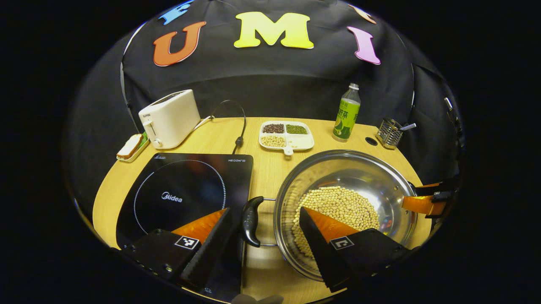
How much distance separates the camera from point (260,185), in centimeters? 26.3
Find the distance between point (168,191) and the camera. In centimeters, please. 18.2
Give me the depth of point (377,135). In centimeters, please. 38.1
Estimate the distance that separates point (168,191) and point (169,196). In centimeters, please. 1.4
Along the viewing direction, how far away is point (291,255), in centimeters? 9.3
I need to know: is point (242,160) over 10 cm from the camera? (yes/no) yes
